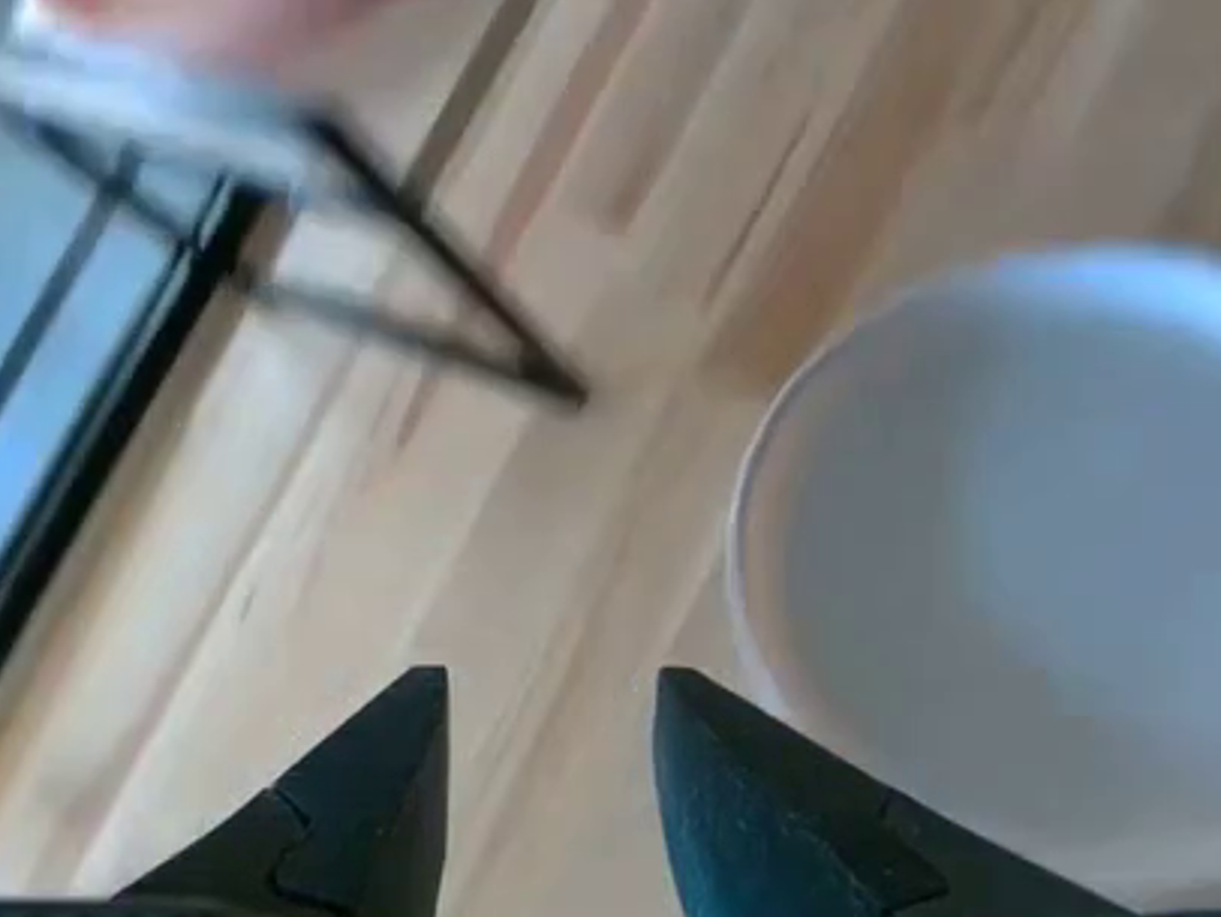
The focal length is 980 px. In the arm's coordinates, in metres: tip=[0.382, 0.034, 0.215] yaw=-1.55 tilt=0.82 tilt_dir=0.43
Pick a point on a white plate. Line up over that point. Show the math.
White plate: at (1081, 524)
Going straight down, the gripper lands at: (799, 850)
Offset right in the image ≈ 0.094 m
Offset up in the image ≈ 0.090 m
Image right, in the arm's axes = (cos(yaw), sin(yaw)) = (cos(-1.55), sin(-1.55)) = (0.021, -1.000)
Image up, in the arm's axes = (-sin(yaw), cos(yaw)) = (1.000, 0.021)
Move = offset right · image right + offset up · image up = 0.094 · (0.021, -1.000) + 0.090 · (1.000, 0.021) = (0.092, -0.092) m
Target = tip + move = (0.382, 0.034) + (0.092, -0.092) = (0.474, -0.058) m
Length of the move = √(0.092² + (-0.092)²) = 0.130 m
Lined up before moving (within 0.02 m)? 0.130 ≥ 0.02, so no
